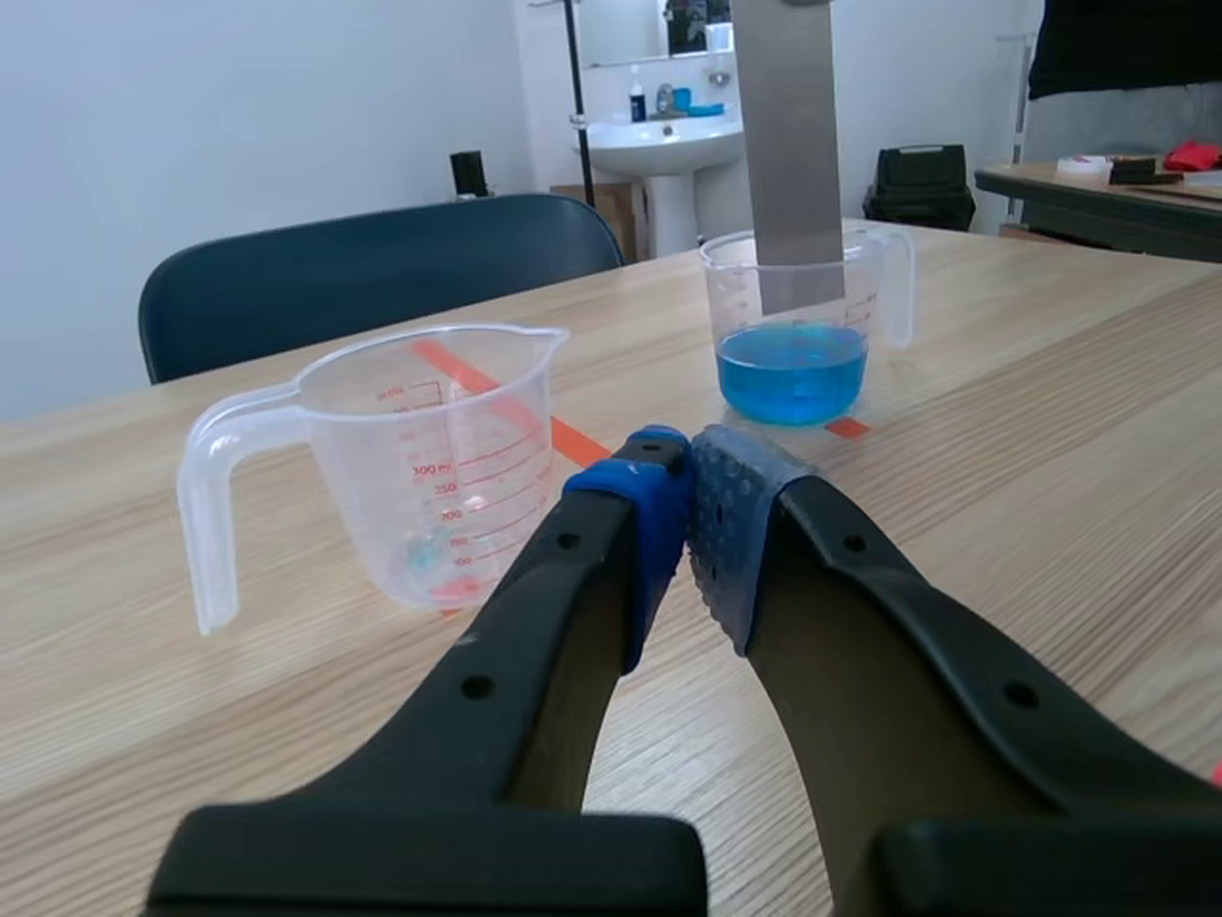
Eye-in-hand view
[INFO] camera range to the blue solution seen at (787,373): 37.2 cm
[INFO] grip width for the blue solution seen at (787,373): 7.3 cm
